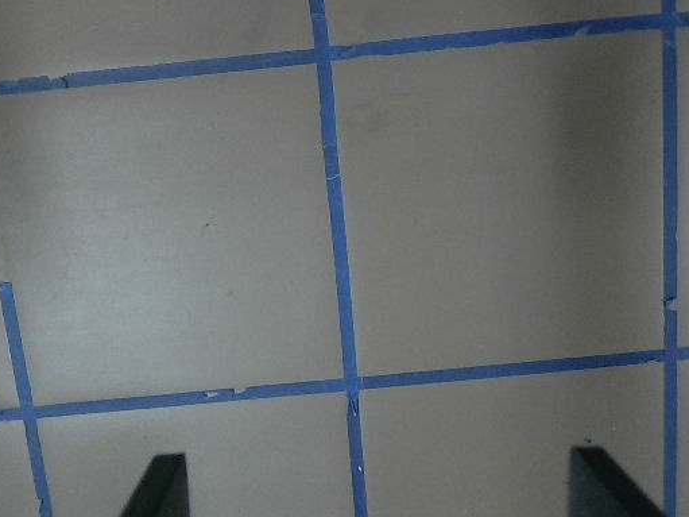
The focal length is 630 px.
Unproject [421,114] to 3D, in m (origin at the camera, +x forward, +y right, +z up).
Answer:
(0.438, 0.054, 0.101)

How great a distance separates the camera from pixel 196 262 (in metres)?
0.455

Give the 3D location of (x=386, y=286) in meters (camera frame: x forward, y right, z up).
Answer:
(0.462, 0.031, -0.021)

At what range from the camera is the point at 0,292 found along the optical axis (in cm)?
45.5

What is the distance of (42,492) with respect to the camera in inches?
19.18

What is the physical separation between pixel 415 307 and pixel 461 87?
0.527 feet

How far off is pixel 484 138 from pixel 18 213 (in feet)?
1.109

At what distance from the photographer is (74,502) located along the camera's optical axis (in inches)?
19.26

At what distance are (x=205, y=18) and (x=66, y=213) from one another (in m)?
0.171

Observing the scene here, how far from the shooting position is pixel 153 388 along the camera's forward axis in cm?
47.3

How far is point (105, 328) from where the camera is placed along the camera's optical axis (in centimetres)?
46.3

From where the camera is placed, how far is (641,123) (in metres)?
0.443

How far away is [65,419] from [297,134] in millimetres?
278

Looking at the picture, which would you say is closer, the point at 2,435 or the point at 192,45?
the point at 192,45

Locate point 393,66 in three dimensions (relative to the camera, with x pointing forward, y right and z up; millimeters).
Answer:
(431, 34, 133)

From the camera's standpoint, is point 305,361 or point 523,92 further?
point 305,361

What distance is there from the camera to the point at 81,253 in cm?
45.1

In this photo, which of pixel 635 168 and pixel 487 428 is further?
pixel 487 428

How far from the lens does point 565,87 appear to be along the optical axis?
43.7 cm

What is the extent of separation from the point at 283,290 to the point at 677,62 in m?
0.319

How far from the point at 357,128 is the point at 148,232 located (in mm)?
168
